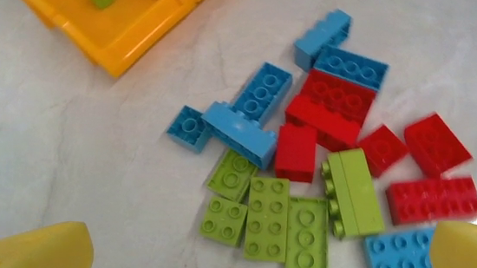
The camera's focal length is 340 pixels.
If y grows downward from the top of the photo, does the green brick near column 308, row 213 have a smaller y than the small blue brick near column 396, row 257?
Yes
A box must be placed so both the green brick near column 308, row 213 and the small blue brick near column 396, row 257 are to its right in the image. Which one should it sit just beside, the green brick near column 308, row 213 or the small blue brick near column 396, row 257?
The green brick
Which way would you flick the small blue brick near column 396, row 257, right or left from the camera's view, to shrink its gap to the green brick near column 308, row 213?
Left
